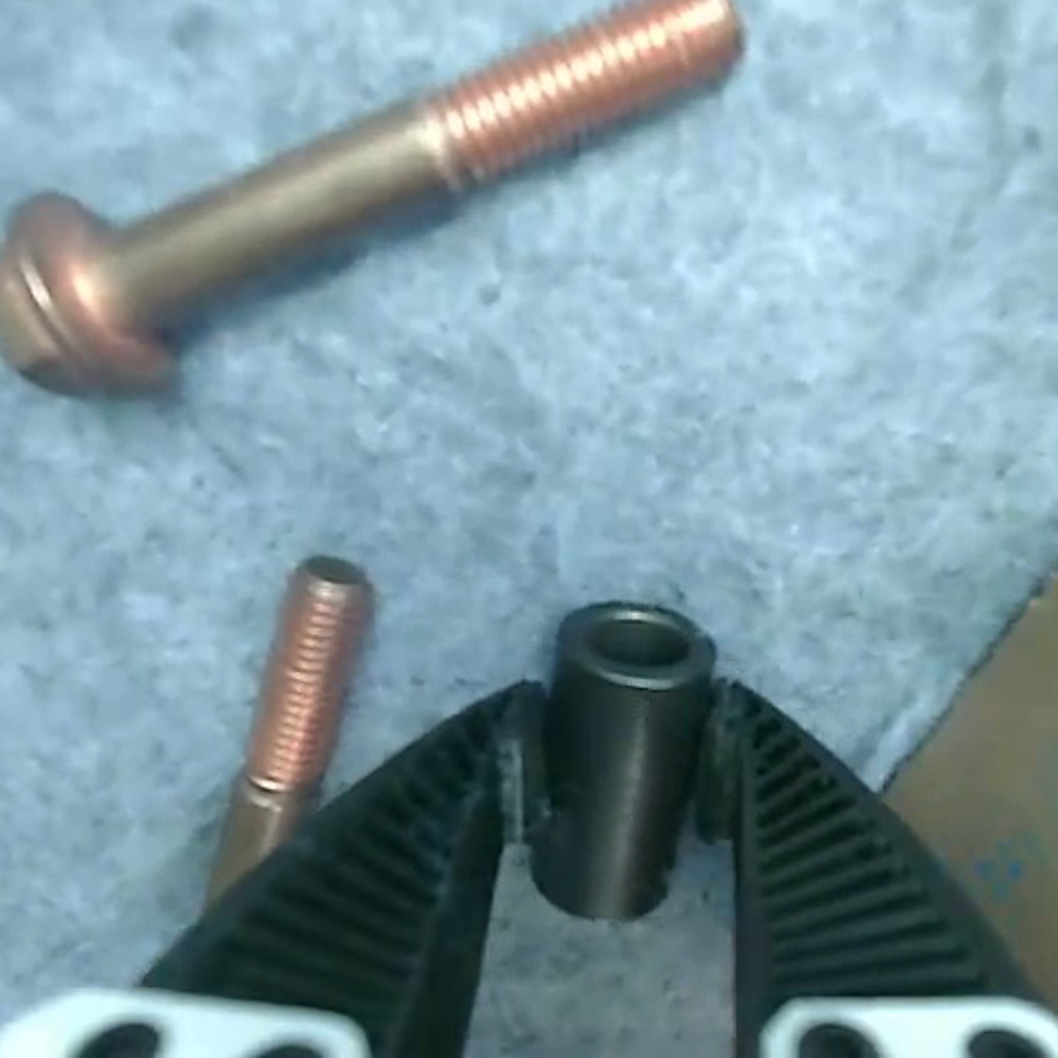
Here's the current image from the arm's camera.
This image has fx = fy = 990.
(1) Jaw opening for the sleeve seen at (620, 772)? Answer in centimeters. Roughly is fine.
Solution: 2 centimeters.
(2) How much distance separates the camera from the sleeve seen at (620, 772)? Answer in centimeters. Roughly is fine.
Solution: 11 centimeters.
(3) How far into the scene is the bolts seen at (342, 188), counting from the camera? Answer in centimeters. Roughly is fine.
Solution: 9 centimeters.
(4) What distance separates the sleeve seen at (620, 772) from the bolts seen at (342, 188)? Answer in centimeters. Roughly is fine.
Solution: 7 centimeters.
